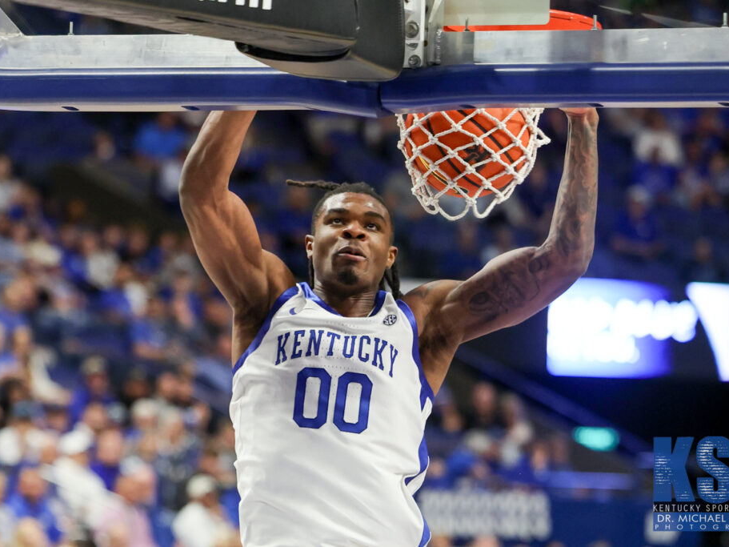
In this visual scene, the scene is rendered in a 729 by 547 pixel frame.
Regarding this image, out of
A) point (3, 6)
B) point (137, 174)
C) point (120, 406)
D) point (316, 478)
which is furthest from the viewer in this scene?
point (137, 174)

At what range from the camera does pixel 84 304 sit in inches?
577

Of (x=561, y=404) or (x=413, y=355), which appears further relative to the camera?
(x=561, y=404)

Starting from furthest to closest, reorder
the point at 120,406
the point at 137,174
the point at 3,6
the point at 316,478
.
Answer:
the point at 137,174 → the point at 120,406 → the point at 316,478 → the point at 3,6

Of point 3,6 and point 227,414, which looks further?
point 227,414

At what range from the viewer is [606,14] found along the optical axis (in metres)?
4.03

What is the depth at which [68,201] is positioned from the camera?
15.8 meters

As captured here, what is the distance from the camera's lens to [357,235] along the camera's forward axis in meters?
5.68

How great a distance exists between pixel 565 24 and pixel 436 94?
1.03 ft

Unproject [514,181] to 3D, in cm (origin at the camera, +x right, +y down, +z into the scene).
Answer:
(40, -25, 519)

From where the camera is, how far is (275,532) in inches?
199

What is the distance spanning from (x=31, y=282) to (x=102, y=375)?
1.29 meters

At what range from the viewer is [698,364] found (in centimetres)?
1488

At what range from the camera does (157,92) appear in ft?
13.6

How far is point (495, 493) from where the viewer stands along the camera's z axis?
43.9 ft

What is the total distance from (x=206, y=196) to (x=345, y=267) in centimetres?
54

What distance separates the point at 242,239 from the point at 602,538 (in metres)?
8.19

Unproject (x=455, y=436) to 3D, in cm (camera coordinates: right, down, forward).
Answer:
(67, 121, 1425)

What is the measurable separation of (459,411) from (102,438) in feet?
10.6

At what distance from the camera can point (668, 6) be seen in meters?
3.96

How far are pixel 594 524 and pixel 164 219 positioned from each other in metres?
4.79

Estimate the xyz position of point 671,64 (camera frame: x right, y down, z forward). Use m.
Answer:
(0.61, -0.41, 3.82)

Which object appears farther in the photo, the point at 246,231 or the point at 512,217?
the point at 512,217
